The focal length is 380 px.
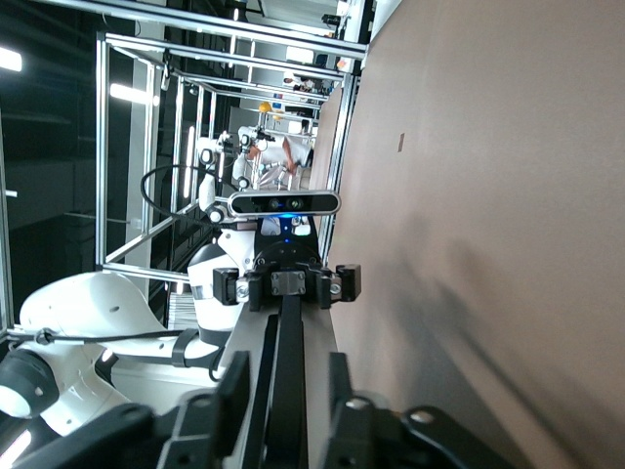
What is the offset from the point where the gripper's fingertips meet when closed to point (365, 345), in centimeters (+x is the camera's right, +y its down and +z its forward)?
(10.1, 13.4, 50.4)

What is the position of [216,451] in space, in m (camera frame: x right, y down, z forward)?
(-0.027, 0.058, 0.101)

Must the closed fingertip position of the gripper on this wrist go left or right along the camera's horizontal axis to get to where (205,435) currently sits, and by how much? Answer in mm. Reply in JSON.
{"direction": "left", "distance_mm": 18}

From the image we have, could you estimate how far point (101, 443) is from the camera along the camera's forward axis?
0.322 ft

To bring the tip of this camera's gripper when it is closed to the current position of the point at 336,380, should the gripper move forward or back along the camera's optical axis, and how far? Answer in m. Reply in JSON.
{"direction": "back", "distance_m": 0.030}

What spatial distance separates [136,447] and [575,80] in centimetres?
29.5

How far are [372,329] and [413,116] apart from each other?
351 mm

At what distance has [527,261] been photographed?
0.834 ft

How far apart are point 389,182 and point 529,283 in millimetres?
442

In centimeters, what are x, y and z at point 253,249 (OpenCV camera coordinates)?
(-6.0, 1.3, 36.7)

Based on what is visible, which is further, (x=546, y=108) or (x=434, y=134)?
(x=434, y=134)

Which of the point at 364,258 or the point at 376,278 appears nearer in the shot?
the point at 376,278

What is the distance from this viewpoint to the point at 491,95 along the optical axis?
13.52 inches

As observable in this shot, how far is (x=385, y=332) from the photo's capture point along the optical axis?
566 mm

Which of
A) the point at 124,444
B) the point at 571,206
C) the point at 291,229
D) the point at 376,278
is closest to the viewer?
the point at 124,444

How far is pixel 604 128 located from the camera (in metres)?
0.205

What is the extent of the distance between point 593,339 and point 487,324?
0.103 meters

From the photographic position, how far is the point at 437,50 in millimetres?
509

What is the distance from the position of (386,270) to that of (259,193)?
0.324 metres

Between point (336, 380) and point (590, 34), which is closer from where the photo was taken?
point (336, 380)

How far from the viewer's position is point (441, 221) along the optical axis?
41.5 cm

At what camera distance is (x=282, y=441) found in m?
0.144

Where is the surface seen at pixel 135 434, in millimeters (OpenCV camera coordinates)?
(-50, 55, 104)

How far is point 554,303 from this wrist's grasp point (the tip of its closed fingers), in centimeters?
16.5

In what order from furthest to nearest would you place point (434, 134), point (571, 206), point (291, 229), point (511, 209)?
point (434, 134)
point (291, 229)
point (511, 209)
point (571, 206)

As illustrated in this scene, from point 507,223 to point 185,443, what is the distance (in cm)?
26.9

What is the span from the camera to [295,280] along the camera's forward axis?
0.287 m
